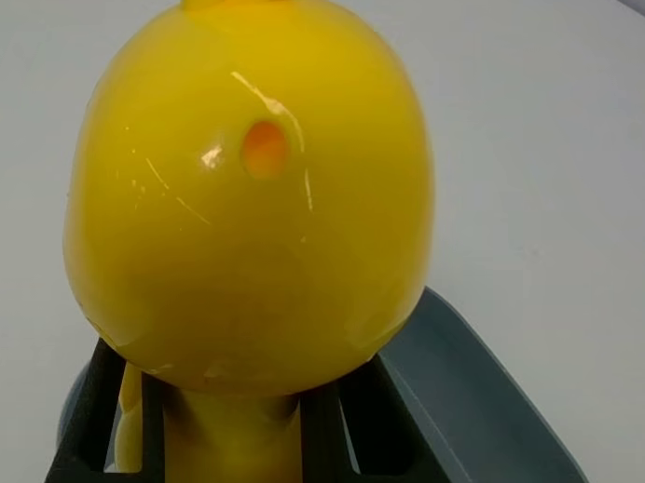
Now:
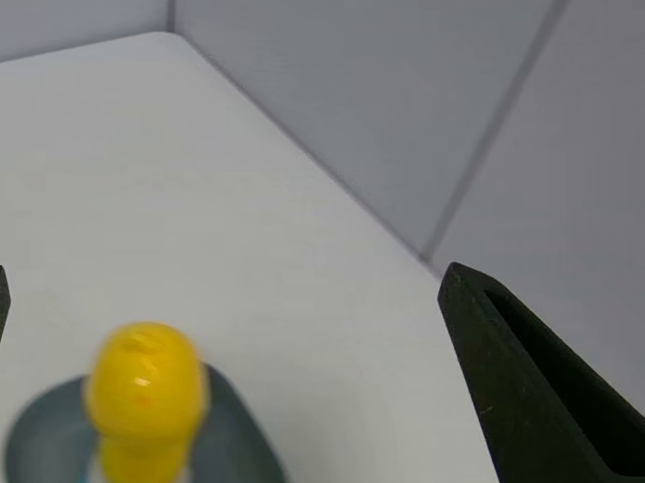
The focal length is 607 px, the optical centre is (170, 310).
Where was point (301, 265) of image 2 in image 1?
[537, 107]
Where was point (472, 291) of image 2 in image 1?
on the gripper
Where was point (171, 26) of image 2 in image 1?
out of view
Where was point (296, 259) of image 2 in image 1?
[528, 98]
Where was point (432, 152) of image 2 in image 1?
out of view
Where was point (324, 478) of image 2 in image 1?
[629, 453]
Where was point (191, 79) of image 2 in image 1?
out of view
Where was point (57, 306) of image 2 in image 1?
hidden
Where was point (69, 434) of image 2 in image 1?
hidden
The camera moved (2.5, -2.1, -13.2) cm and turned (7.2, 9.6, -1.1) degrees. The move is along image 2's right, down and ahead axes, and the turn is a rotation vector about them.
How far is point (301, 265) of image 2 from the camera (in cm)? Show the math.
In image 1: (537, 107)
Lens distortion: small
With the camera's turn undone = (537, 107) rotated by (-7.2, -9.6, 1.1) degrees = (404, 207)
Parallax in x = 404 − 301 = 103 px
Pixels from centre = 404 − 170 = 234 px
Depth = (focal length × move right − pixels from centre × move ahead) / parallax = (607 × 2.5 − 234 × (-13.2)) / 103 = (1517.5 − (-3088.8)) / 103 = 4606.3 / 103 = 44.7 cm
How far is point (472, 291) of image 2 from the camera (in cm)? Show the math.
In image 1: it moves with the camera, so can't triangulate
Estimated depth ≈ 11.0 cm
